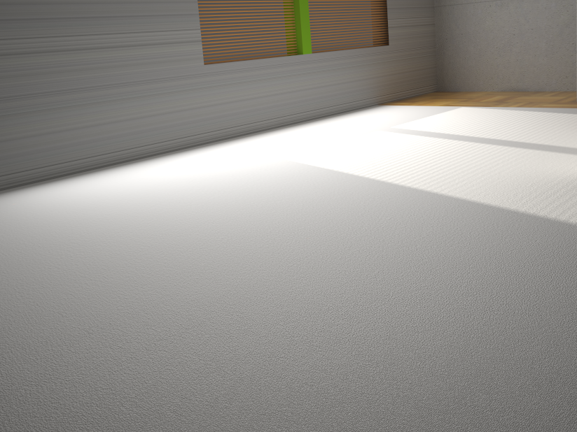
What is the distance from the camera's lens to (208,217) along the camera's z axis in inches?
119

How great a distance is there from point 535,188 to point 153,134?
2931mm

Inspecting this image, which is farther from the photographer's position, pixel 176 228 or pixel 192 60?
pixel 192 60

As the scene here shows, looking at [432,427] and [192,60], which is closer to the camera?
[432,427]

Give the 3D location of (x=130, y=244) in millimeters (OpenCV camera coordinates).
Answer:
(-683, 120, 2716)

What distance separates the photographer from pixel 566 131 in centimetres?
446

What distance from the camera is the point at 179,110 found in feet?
16.3

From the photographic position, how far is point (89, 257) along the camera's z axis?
2.59 meters

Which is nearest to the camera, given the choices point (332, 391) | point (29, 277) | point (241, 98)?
point (332, 391)

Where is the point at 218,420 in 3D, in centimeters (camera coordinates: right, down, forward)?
(-15, 45, 143)

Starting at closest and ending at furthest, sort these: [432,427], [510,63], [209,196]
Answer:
[432,427]
[209,196]
[510,63]

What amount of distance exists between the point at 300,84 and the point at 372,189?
297cm

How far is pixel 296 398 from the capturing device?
1487 millimetres

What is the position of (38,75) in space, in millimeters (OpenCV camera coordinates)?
(-1675, -939, 4088)

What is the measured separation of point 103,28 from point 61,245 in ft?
7.23

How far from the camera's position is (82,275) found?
2388 millimetres

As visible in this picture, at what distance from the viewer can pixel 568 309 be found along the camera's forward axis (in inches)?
70.8

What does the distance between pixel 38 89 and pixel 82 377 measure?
2.97 metres

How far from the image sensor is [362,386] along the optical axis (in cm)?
151

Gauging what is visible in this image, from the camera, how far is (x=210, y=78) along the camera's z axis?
5.16m

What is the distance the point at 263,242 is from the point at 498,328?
1.12 m

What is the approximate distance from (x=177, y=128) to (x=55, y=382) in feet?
11.6

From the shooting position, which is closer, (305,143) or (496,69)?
(305,143)
